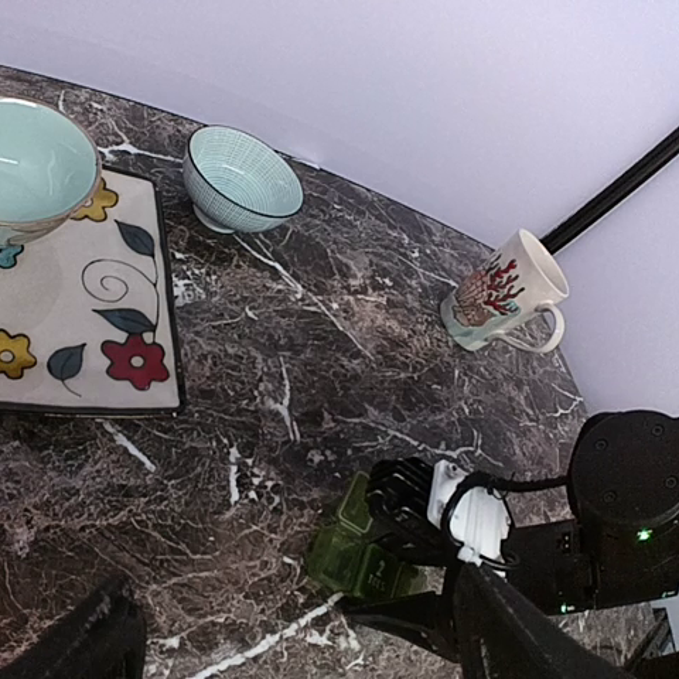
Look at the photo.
> Of right or left, which half of the picture lacks the part of the flowered square plate at (20, 340)?
Right
> Which direction of camera yaw, left or right, would bring the flowered square plate at (20, 340) closer to the middle of the image?
Left
